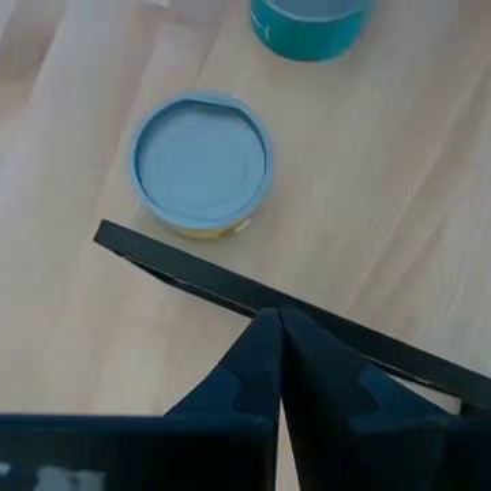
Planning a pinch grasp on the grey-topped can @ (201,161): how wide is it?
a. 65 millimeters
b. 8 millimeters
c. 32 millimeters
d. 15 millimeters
a

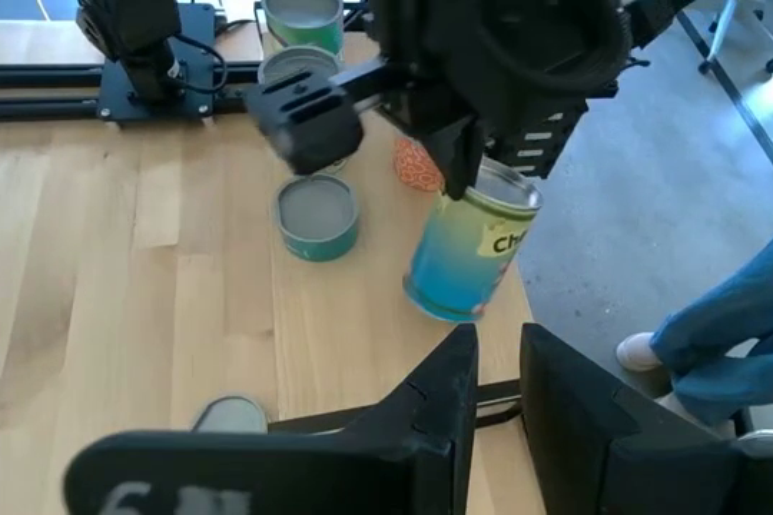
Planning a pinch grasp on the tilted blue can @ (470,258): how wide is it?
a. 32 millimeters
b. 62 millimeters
b

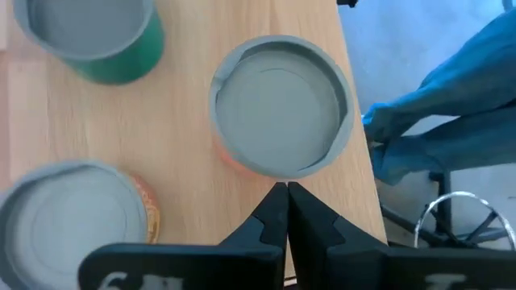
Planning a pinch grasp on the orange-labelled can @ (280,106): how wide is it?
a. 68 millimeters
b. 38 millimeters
a

